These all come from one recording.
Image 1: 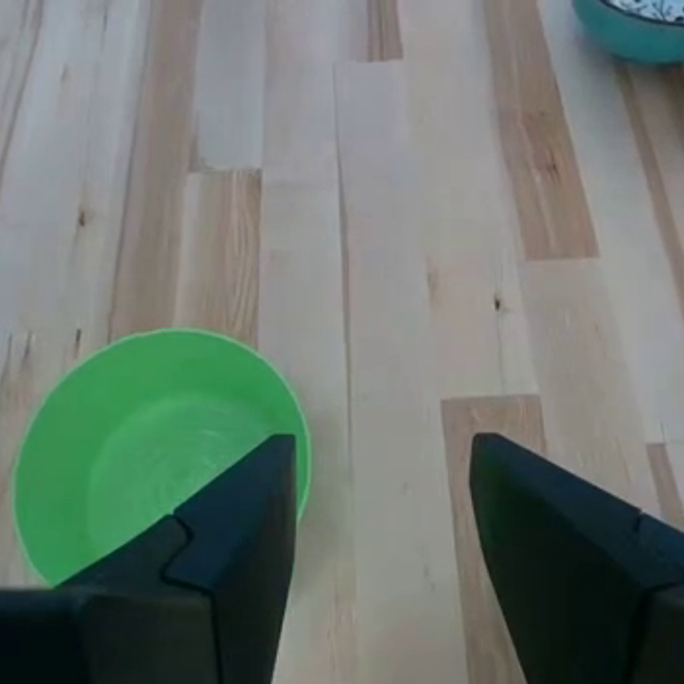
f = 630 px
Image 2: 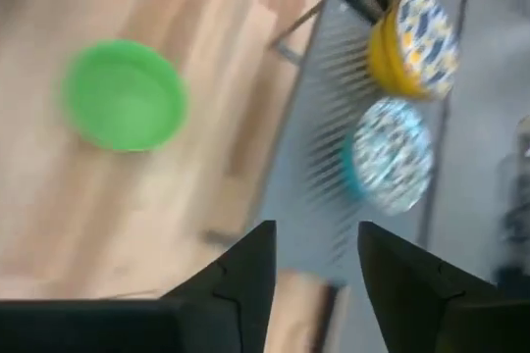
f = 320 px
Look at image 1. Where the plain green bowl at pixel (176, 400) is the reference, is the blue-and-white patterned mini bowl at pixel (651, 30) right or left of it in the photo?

Right

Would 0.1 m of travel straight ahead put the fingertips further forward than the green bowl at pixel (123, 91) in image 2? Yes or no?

No

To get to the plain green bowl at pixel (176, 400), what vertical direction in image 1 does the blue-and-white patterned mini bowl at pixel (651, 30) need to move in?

Down

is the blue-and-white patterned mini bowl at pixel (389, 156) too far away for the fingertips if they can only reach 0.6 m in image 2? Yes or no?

No

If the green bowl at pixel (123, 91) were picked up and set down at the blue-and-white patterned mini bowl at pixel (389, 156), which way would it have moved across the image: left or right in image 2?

Right

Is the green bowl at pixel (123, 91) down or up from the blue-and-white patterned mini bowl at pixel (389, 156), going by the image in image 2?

Up

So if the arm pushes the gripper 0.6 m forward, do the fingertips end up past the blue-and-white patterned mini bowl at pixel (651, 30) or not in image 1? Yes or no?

Yes

